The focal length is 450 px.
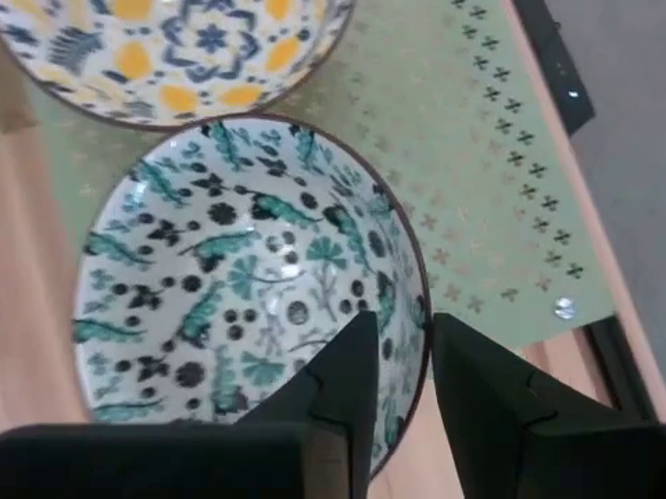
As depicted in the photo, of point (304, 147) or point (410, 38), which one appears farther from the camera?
point (410, 38)

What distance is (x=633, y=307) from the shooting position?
314 mm

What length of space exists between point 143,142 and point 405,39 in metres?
0.21

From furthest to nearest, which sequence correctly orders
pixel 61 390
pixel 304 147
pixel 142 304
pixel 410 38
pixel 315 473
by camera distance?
pixel 410 38
pixel 61 390
pixel 142 304
pixel 304 147
pixel 315 473

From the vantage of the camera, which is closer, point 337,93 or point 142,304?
point 142,304

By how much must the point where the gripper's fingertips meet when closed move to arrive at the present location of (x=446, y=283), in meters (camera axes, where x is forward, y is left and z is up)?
(0.213, -0.064, -0.005)

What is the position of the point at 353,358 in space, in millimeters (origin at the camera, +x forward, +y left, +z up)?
(79, -4, -19)

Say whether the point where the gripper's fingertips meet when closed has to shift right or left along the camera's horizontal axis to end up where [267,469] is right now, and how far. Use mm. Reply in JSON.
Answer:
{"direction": "left", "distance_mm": 23}

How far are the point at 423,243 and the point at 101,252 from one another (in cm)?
21.7

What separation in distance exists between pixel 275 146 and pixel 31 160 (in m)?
0.26

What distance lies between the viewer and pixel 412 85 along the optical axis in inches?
13.39

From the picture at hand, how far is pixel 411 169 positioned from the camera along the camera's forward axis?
332 mm

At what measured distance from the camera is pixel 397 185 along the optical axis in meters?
0.33

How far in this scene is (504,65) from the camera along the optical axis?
0.34 m

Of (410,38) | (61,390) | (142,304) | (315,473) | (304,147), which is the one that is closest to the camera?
(315,473)

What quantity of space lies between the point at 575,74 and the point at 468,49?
0.50 metres

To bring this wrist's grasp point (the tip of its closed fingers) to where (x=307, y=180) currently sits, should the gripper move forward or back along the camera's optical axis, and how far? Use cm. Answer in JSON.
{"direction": "forward", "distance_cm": 5.4}

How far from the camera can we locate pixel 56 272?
320 millimetres

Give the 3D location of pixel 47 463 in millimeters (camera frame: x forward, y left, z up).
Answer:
(38, 23, -17)

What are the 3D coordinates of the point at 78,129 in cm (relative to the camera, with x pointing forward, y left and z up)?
(33.3, 18.0, 8.5)

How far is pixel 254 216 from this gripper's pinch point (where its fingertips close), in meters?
0.09

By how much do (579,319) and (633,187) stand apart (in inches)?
41.54

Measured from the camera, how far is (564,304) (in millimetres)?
320

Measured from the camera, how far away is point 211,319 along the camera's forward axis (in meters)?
0.18

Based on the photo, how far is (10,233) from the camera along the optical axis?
1.062ft

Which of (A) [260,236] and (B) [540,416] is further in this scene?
(A) [260,236]

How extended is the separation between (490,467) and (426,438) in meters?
0.26
